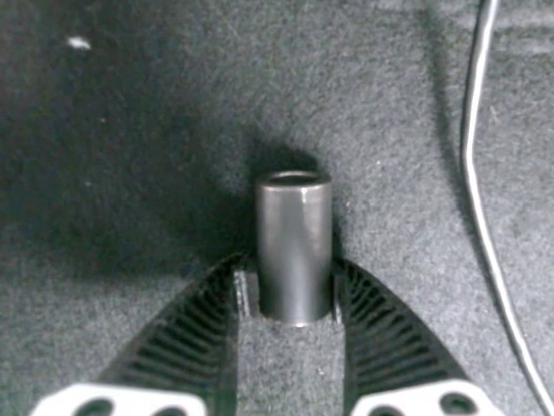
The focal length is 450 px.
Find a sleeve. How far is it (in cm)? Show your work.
Pixel: (294, 240)
Edge pixels: (294, 170), (294, 326)
Span in the image = 326 - 170 = 156 px
Physical span ≈ 3.8 cm
Depth = focal length · physical span / span in the image = 450 · 3.8 / 156 = 11.0 cm
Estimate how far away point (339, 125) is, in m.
0.120
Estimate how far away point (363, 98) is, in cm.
11.9
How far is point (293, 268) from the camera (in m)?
0.108
